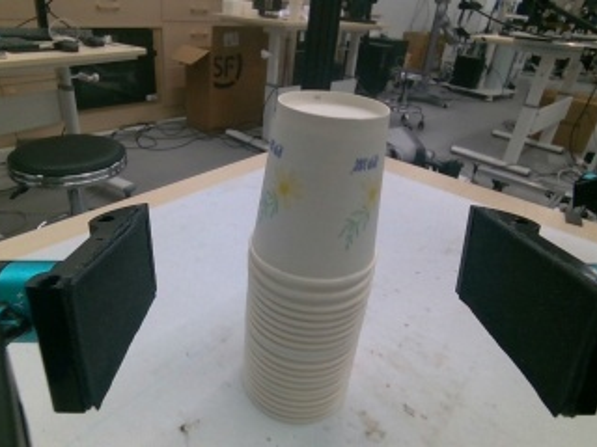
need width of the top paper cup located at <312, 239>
roughly 0.06m
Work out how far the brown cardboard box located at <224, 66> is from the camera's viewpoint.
roughly 2.49m
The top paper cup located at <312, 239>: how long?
roughly 0.09m
